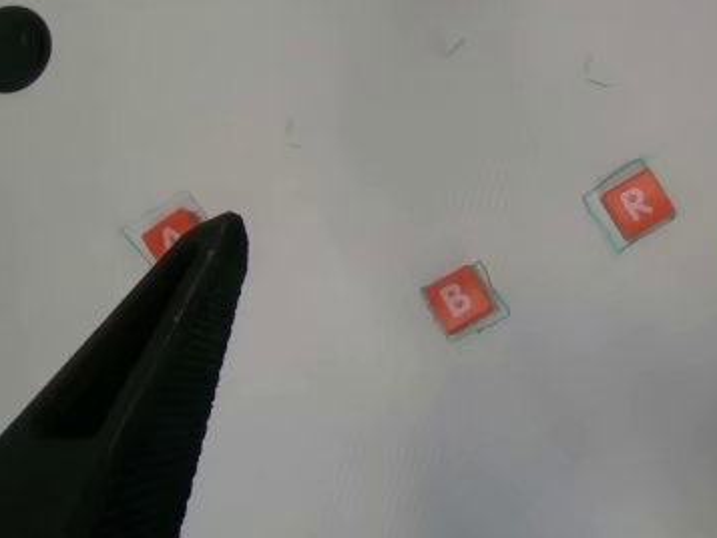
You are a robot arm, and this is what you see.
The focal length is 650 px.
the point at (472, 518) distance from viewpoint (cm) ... 36.3
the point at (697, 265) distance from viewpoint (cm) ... 35.2
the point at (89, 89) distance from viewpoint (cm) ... 43.3
